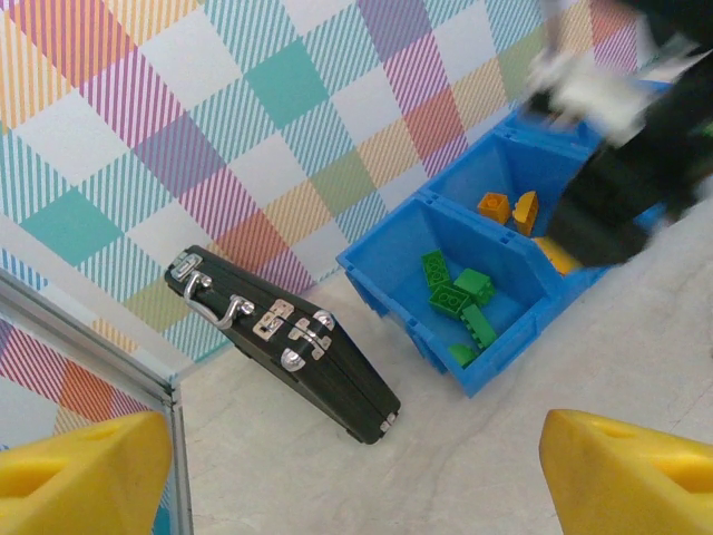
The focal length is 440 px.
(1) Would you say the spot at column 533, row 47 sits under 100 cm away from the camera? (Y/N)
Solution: Y
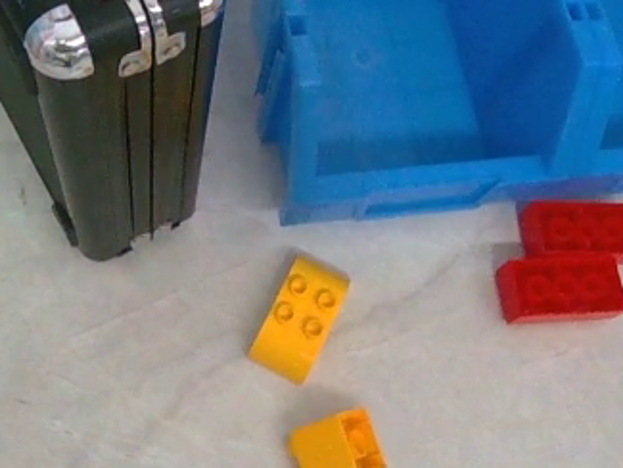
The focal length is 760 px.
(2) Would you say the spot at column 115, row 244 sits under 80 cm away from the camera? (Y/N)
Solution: Y
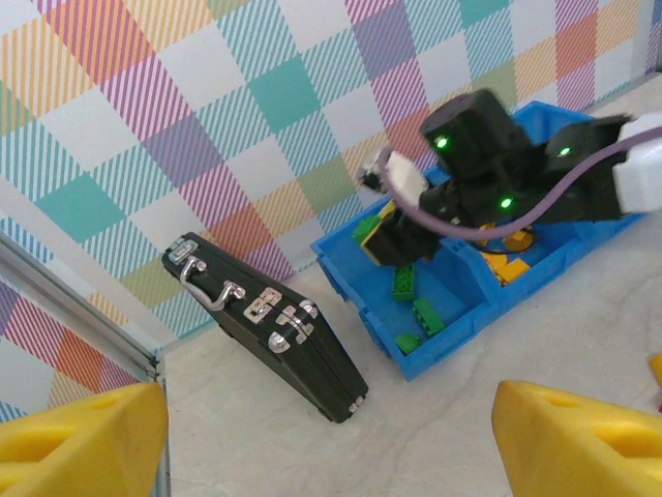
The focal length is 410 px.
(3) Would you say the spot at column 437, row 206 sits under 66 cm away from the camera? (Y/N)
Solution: Y
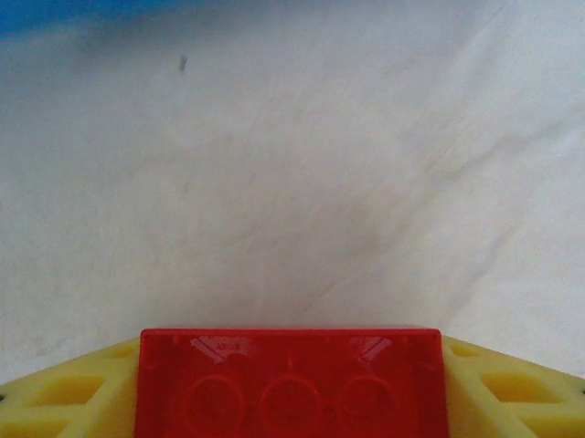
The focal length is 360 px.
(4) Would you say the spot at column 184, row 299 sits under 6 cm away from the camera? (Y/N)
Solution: N
